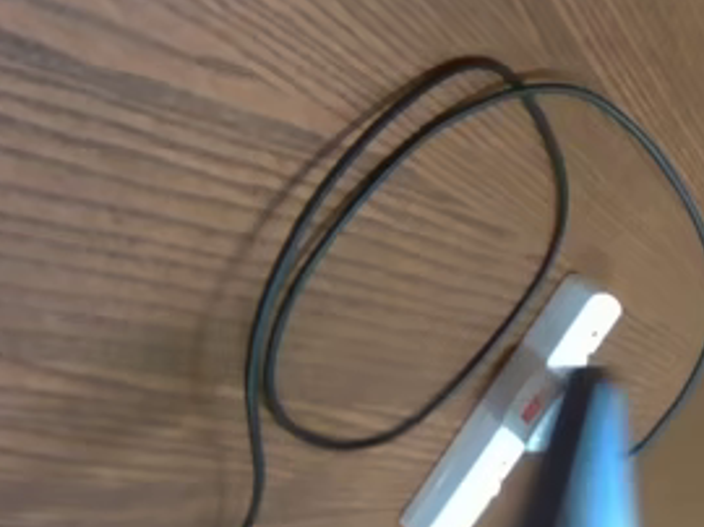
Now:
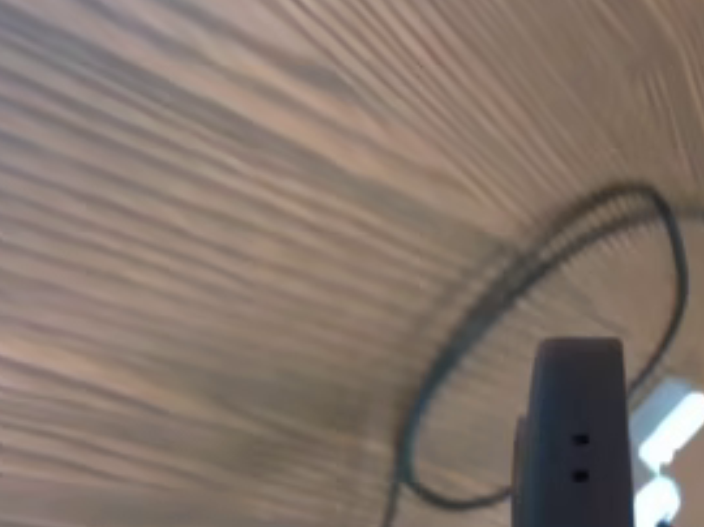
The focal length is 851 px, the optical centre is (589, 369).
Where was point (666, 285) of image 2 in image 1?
[541, 175]
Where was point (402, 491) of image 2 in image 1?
[275, 436]
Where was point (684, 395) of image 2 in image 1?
[588, 297]
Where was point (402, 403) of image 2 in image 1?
[246, 337]
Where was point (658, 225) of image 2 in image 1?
[513, 104]
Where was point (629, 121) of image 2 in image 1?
out of view
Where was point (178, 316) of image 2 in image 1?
out of view
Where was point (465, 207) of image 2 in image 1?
[262, 99]
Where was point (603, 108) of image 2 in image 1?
out of view
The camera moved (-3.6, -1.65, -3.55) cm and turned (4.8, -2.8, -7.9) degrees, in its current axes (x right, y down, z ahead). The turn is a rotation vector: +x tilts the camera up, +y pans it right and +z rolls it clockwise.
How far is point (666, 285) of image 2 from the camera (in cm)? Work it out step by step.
Same point in image 1: (541, 175)
Lens distortion: small
With the camera's turn undone = (541, 175) rotated by (-4.8, 2.8, 7.9) degrees = (605, 247)
Disparity in x = 605 - 666 = -61 px
Pixels from centre = 605 - 589 = 16 px
Depth = (focal length * move right - pixels from centre * move ahead) / disparity = (851 * (-3.6) - 16 * (-3.55)) / (-61) = (-3063.6 - (-56.8)) / (-61) = -3006.8 / (-61) = 49.3 cm
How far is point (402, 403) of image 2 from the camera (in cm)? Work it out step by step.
Same point in image 1: (246, 337)
Lens distortion: small
With the camera's turn undone = (246, 337) rotated by (-4.8, 2.8, 7.9) degrees = (297, 365)
Disparity in x = 297 - 402 = -105 px
Pixels from centre = 297 - 589 = -292 px
Depth = (focal length * move right - pixels from centre * move ahead) / disparity = (851 * (-3.6) - (-292) * (-3.55)) / (-105) = (-3063.6 - 1036.6) / (-105) = -4100.2 / (-105) = 39.0 cm
